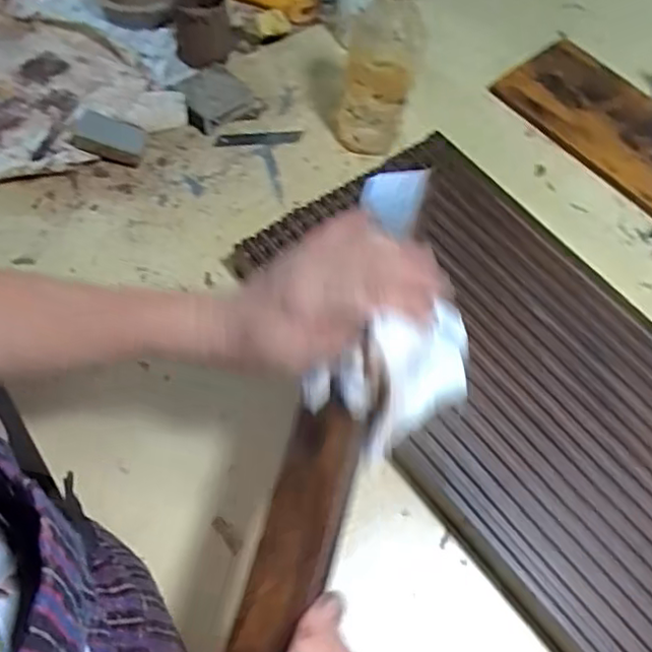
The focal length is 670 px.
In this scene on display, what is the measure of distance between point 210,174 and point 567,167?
1.299 feet

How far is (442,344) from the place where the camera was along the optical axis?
427 mm

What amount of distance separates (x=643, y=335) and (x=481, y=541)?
9.55 inches

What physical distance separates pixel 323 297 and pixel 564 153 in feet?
1.561

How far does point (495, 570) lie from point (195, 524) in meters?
0.244

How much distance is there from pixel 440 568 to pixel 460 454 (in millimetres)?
97

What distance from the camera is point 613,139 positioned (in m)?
0.768

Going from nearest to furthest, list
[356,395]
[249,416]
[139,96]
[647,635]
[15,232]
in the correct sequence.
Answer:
[356,395] → [647,635] → [249,416] → [15,232] → [139,96]

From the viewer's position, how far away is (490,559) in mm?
533

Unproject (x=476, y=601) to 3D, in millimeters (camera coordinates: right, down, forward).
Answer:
(120, 220, 536)

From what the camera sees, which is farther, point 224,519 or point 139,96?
point 139,96

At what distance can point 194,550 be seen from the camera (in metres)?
0.547

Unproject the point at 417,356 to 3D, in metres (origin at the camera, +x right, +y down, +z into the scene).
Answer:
(0.055, 0.019, 0.404)

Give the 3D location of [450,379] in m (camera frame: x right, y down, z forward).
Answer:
(0.080, 0.034, 0.432)

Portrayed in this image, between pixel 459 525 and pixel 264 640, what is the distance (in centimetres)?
24.1

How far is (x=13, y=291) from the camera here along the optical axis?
43.6 cm

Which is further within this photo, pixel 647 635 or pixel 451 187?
pixel 451 187

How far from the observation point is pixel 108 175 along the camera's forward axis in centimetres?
72.4

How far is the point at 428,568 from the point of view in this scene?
54.6 centimetres

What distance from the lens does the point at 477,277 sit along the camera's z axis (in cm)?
62.5

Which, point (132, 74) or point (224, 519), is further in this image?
point (132, 74)

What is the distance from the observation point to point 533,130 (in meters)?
0.774

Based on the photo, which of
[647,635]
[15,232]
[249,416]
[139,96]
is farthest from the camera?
[139,96]
